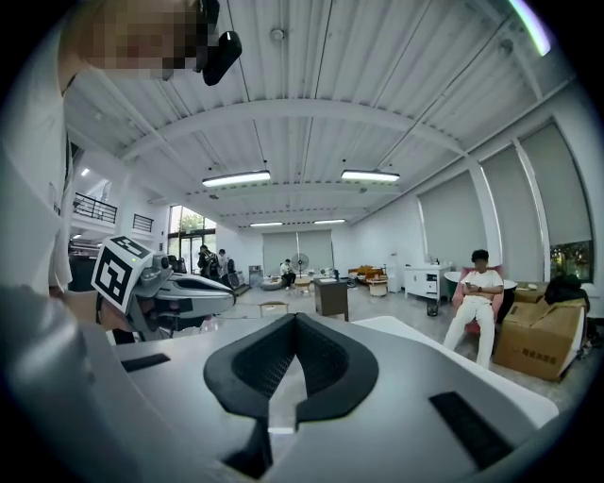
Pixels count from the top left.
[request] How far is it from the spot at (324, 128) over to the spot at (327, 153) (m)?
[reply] About 0.524 m, straight-line.
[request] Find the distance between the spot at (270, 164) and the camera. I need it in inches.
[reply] Somewhere near 90.4 in.
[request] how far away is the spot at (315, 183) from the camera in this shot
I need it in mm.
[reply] About 3043 mm.
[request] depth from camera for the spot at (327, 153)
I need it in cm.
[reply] The camera is 209.6 cm from the spot at (327, 153).
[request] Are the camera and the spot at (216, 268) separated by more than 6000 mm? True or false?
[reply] false
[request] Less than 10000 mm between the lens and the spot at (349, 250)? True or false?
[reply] true
